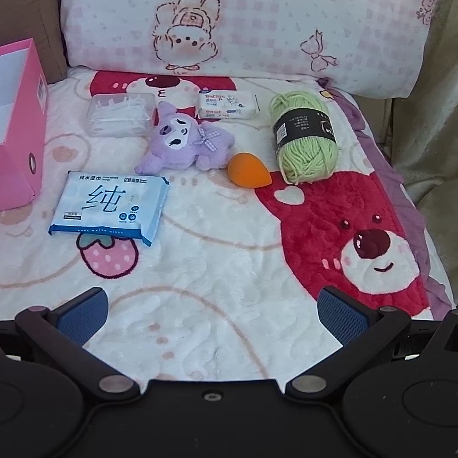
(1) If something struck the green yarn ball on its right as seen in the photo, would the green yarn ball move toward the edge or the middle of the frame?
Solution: The middle.
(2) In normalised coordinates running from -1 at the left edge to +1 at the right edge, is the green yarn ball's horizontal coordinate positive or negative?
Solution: Positive.
